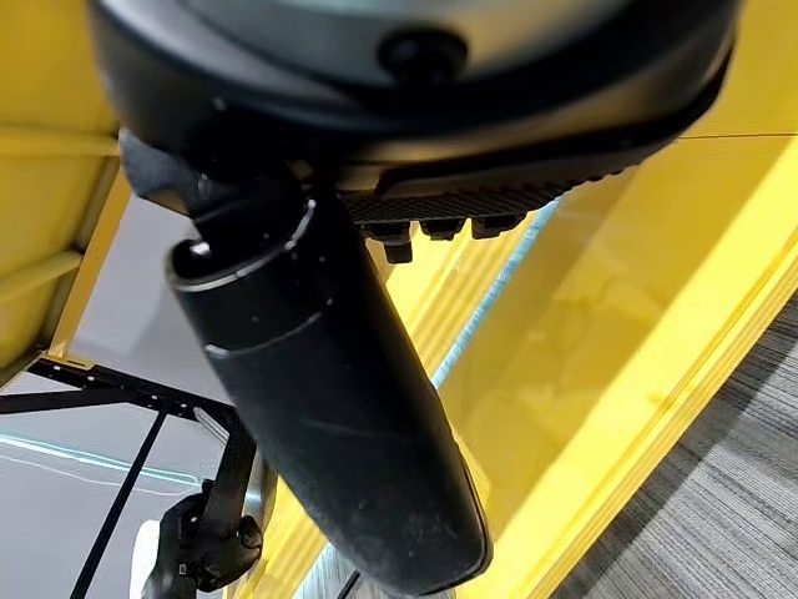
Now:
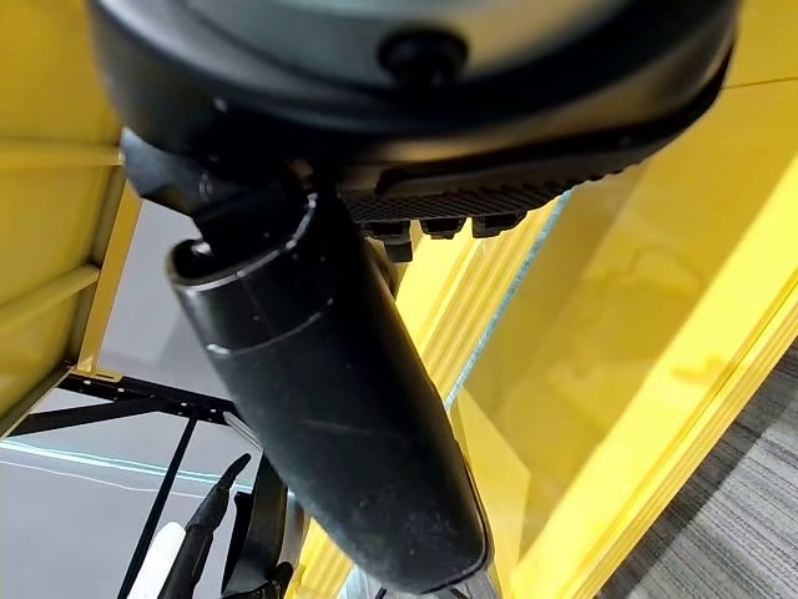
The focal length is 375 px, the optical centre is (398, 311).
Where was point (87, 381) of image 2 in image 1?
[57, 366]
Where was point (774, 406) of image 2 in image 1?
[716, 432]
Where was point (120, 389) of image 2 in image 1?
[90, 378]
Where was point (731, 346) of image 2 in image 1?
[676, 373]
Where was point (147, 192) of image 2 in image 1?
on the gripper
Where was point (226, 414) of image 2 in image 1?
[196, 410]
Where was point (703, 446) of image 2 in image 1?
[648, 463]
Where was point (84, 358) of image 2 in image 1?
[56, 344]
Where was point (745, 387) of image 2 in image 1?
[686, 411]
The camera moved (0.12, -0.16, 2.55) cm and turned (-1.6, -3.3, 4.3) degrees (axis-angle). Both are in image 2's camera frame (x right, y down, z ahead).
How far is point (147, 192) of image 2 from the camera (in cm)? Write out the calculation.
Match in image 1: it moves with the camera, so can't triangulate
Depth by eye ≈ 6.0 cm
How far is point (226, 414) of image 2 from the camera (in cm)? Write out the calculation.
Match in image 1: (196, 410)
Lens distortion: small
With the camera's turn undone = (196, 410) rotated by (1.6, 3.3, -4.3) degrees = (232, 410)
Shift in x = 232 − 226 = 6 px, too small to triangulate
Depth by eye ≈ 80.8 cm
